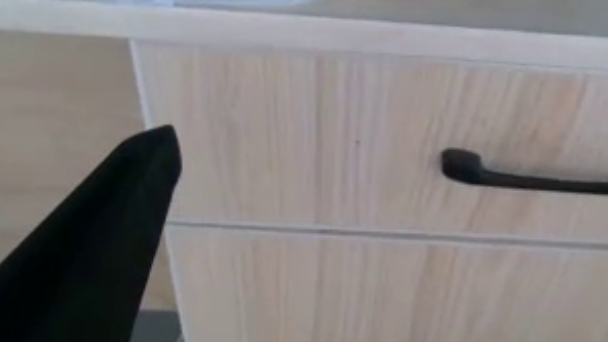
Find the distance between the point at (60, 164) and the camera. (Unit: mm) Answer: 1041 millimetres
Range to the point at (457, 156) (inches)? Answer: 13.2 inches
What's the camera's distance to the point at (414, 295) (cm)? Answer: 42.8 centimetres
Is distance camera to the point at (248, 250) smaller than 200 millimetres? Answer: No
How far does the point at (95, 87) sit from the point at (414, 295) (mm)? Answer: 643 millimetres
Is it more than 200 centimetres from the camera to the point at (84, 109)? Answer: No
